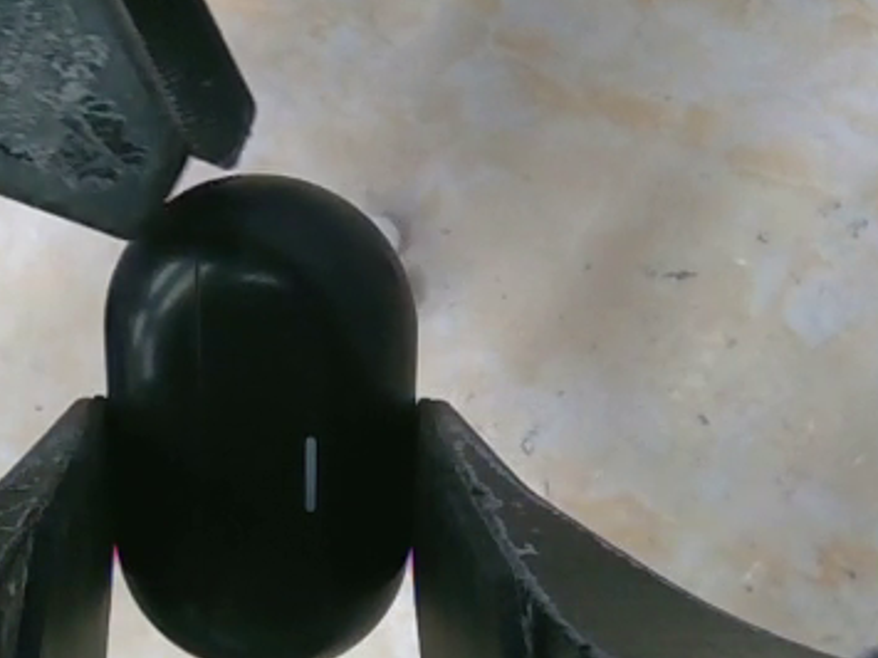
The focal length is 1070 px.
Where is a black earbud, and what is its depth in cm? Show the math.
Position in the image: (260, 317)
Edges: (110, 424), (414, 424)
Size in the image = 414 - 110 = 304 px
Physical size: about 3.8 cm
Distance = focal length * physical size / size in the image = 1070 * 3.8 / 304 = 13.4 cm
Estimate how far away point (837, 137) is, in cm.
23.9
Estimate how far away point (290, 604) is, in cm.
13.1
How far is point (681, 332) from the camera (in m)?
0.248
